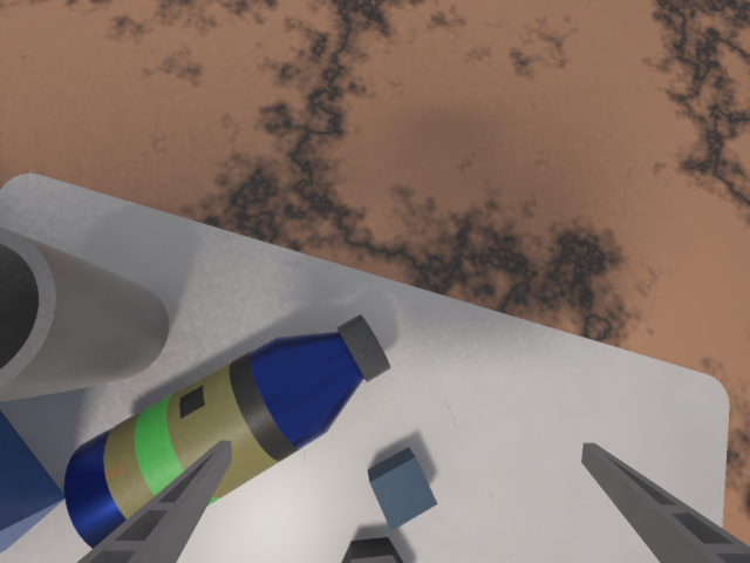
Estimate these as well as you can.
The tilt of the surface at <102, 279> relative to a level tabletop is 88 degrees.
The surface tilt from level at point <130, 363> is 87 degrees.
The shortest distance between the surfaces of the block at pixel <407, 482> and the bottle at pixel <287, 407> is 3.1 centimeters.
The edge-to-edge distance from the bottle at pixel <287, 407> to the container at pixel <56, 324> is 2.0 centimeters.
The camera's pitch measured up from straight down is 13 degrees.
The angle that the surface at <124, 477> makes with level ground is 6 degrees.
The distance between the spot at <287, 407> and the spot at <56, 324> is 8.1 centimeters.
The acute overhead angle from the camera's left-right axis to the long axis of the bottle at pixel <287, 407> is 30 degrees.
